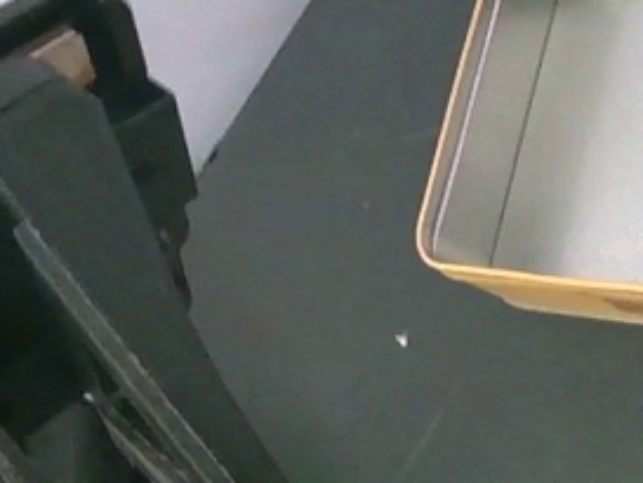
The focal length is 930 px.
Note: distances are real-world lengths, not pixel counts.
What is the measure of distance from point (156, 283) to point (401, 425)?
13.41 inches

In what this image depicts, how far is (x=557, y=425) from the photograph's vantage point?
0.387 meters

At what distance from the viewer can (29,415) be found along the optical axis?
132mm

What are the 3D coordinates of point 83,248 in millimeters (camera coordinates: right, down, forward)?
(-32, 1, 123)

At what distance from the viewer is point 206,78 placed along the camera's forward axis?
2.326 ft

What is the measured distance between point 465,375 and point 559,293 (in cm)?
8.8

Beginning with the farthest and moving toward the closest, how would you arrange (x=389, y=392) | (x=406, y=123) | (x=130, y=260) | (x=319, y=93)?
(x=319, y=93) → (x=406, y=123) → (x=389, y=392) → (x=130, y=260)

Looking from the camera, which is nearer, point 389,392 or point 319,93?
point 389,392

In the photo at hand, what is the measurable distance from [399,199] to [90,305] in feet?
1.284

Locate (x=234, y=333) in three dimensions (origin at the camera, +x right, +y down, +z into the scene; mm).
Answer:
(-55, 57, 574)

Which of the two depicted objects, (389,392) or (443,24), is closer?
(389,392)

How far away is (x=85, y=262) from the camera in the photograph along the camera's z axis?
122 millimetres

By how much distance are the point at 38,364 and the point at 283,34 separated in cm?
60.7

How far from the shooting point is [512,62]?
438 mm

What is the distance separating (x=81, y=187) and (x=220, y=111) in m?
0.611

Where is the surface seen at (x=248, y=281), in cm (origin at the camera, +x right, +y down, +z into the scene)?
(-4.7, 2.5, 58.2)

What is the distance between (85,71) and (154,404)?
0.233 ft

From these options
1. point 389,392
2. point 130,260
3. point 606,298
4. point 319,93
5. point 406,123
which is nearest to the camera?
point 130,260

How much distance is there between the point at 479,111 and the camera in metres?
0.421

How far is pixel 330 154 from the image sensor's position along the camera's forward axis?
56.0 cm

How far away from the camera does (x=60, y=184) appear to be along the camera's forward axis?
127 mm

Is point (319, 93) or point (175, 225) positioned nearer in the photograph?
point (175, 225)

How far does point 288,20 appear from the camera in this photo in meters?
0.711
